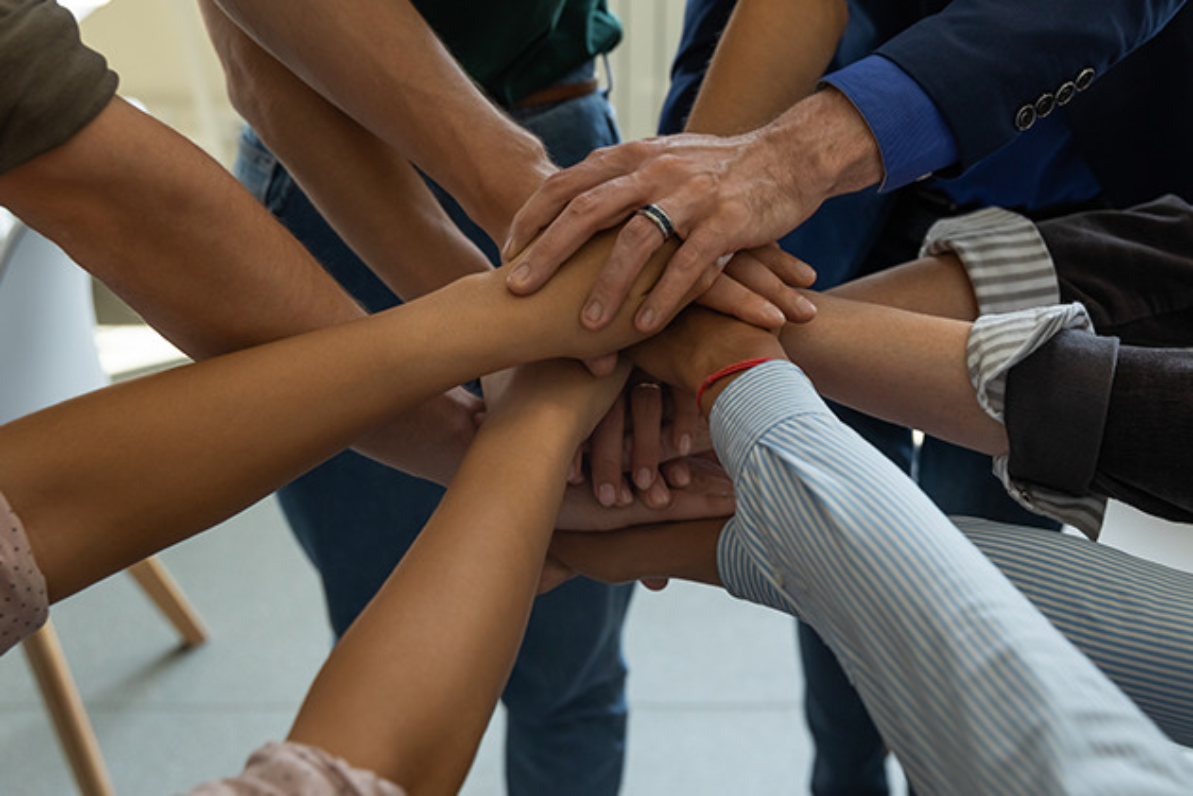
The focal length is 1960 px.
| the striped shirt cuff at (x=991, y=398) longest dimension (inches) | 4.7 |
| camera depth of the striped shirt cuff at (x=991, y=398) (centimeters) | 111.5 |
